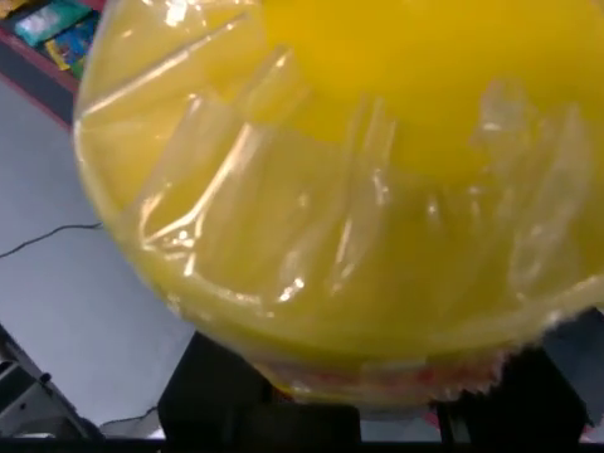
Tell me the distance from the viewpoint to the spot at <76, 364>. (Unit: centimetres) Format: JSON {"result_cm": 125.5}
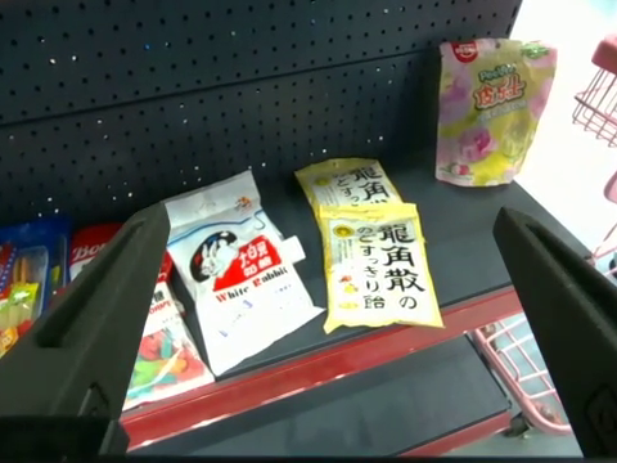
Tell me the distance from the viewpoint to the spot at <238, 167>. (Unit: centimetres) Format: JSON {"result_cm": 61.3}
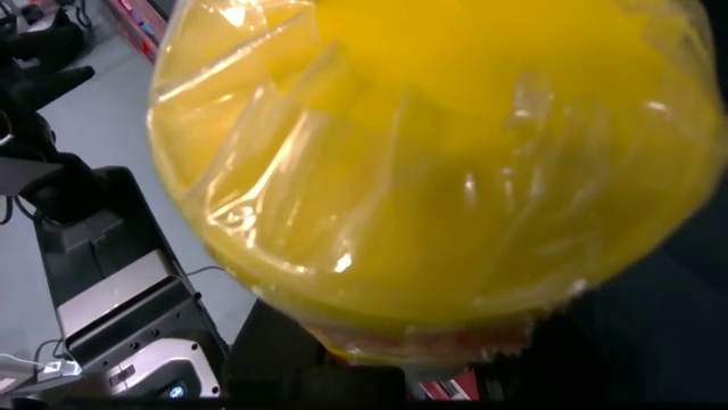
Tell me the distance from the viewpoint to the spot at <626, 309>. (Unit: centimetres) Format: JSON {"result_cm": 24.0}
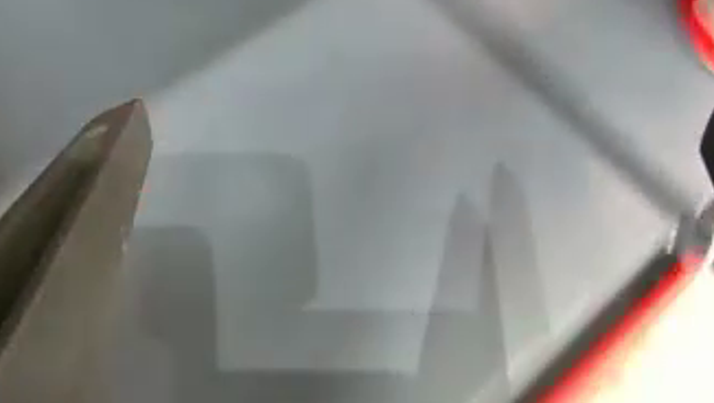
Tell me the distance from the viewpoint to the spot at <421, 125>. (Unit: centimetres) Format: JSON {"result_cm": 22.6}
